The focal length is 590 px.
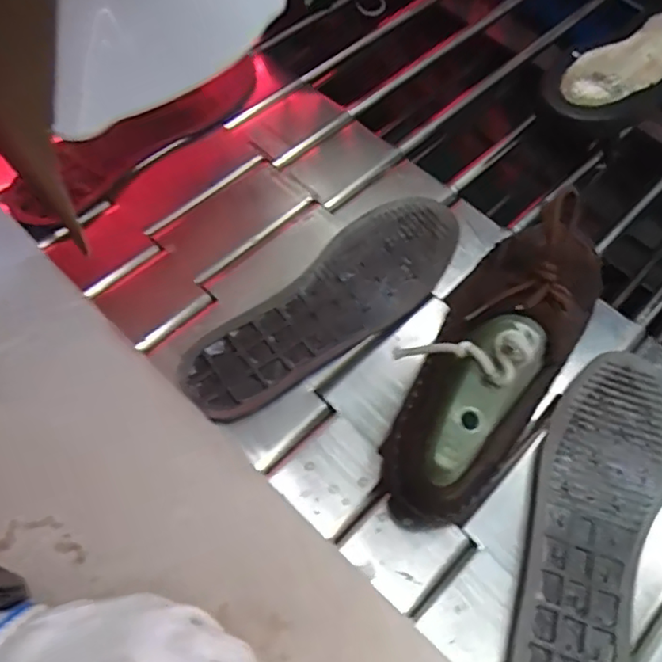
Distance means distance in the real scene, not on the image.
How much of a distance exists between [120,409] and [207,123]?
28.9 centimetres

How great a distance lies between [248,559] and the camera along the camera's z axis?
0.322m

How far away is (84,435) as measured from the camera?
0.353 meters

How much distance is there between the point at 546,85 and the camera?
0.481 meters

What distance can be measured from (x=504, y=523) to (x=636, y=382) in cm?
15.2

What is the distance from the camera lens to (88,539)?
0.325m

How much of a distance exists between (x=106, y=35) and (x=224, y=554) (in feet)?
0.998

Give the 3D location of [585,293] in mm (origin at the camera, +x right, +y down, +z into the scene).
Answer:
(185, -27, 429)

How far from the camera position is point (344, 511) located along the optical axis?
391 millimetres

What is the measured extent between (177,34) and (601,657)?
0.460 metres

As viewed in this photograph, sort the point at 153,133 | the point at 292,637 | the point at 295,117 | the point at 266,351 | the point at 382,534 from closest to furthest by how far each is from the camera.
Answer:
the point at 292,637 < the point at 382,534 < the point at 266,351 < the point at 153,133 < the point at 295,117

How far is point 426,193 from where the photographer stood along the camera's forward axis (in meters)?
0.518

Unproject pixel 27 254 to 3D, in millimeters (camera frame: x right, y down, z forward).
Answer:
(-212, -53, 413)

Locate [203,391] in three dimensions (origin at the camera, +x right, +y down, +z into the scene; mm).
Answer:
(-90, 43, 418)

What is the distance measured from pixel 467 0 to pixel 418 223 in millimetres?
398

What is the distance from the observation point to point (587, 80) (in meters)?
0.492

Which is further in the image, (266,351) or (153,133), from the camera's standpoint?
(153,133)

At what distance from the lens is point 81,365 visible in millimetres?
375

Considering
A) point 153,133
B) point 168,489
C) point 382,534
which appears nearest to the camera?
point 168,489

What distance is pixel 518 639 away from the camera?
0.355 m

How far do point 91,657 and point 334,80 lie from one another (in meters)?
0.714

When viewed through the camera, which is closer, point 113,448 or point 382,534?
point 113,448

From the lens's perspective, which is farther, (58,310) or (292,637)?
(58,310)
